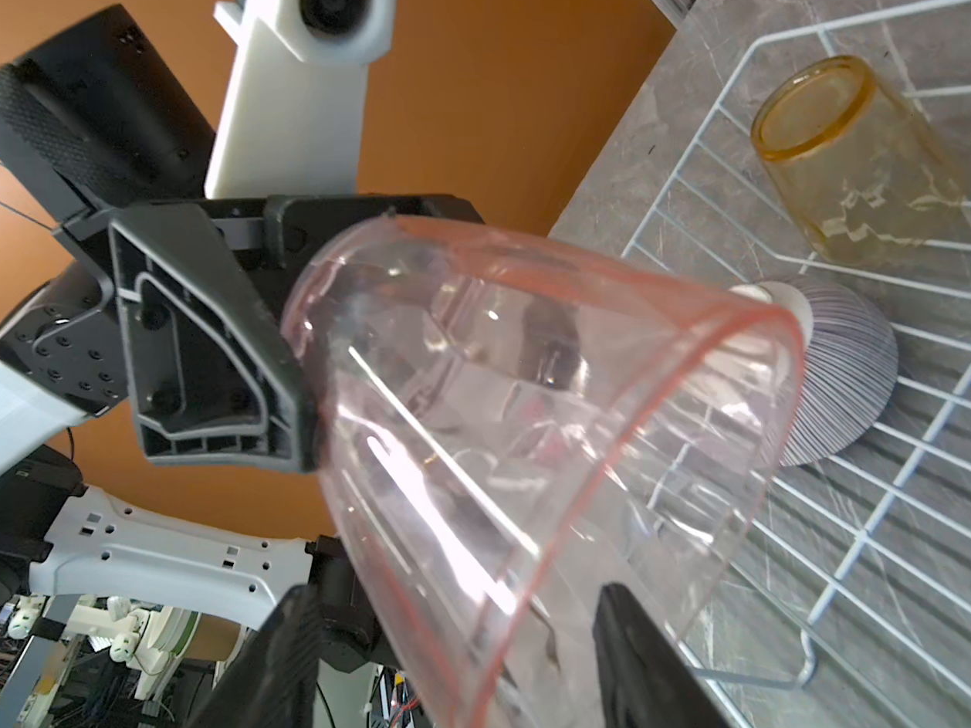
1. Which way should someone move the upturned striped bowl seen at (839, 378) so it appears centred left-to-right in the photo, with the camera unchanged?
left
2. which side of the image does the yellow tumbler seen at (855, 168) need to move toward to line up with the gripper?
left
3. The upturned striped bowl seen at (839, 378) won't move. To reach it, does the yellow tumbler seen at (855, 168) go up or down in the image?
down
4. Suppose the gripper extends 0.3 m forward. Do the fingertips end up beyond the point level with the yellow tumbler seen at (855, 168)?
yes
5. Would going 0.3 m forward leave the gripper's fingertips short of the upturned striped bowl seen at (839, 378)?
no
